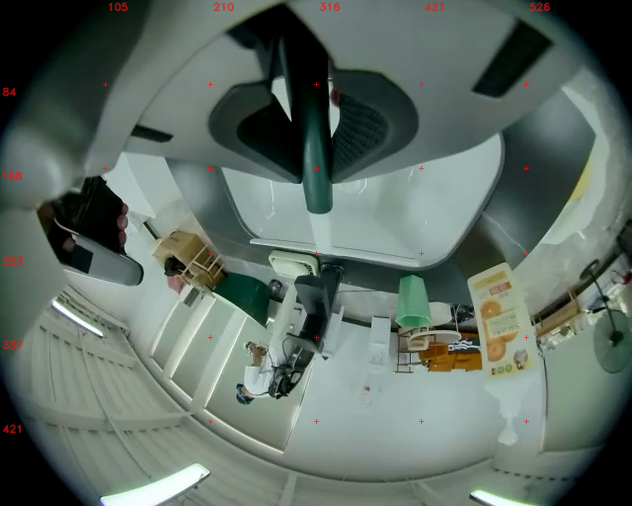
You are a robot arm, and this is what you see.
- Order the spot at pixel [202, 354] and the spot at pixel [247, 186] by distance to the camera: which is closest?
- the spot at pixel [247, 186]
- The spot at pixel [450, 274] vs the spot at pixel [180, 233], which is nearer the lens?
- the spot at pixel [450, 274]
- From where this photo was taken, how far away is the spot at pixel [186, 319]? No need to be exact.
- 9 ft
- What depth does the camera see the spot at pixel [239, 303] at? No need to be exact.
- 8 ft
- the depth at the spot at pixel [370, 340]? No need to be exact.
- 7 ft
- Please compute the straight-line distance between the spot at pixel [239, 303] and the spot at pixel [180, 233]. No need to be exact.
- 6 ft
